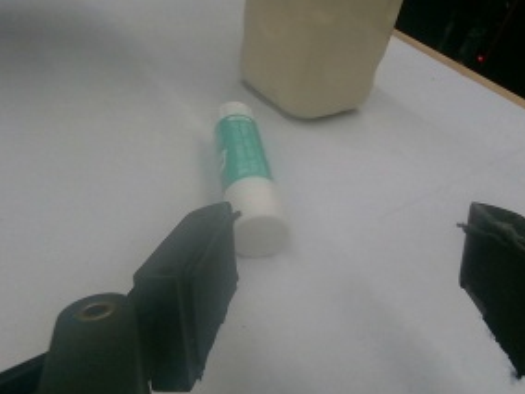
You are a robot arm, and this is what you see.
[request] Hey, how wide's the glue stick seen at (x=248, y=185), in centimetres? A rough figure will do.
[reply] Approximately 2 cm.
